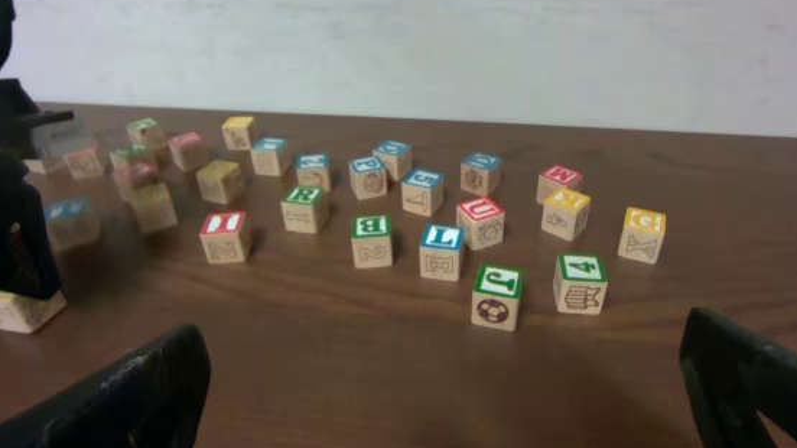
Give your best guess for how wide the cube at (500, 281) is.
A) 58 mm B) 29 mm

B) 29 mm

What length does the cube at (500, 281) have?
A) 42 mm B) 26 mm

A) 42 mm

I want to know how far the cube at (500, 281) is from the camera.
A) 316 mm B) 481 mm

A) 316 mm

